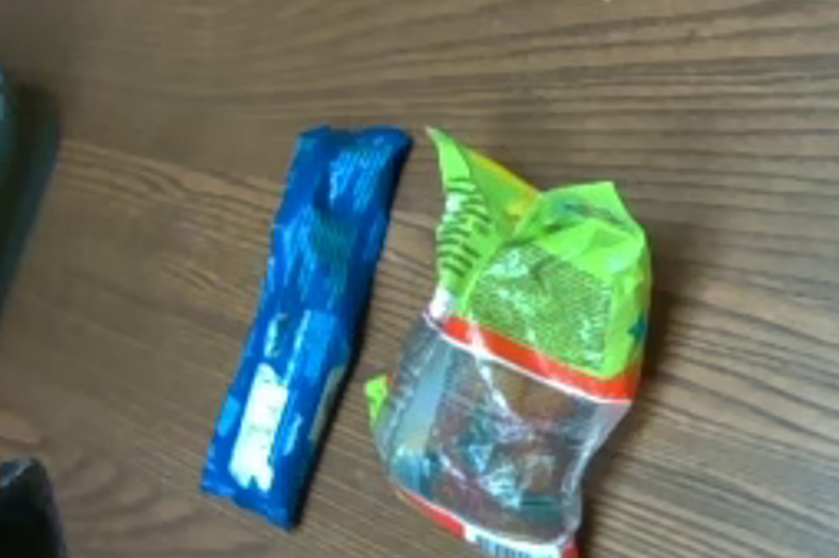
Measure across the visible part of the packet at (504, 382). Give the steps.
Real span ≈ 13.6 cm
Edges: (465, 540), (552, 194)
Span in pixels = √((552 - 465)² + (540 - 194)²) = 357 px
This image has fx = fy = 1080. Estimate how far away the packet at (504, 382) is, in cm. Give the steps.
Distance from the camera = focal length · real span / span in pixels = 1080 · 13.6 / 357 = 41.1 cm
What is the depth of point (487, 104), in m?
0.505
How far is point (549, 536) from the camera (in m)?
0.396
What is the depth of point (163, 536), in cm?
52.9
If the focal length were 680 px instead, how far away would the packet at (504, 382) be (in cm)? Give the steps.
Distance from the camera = focal length · real span / span in pixels = 680 · 13.6 / 357 = 25.9 cm
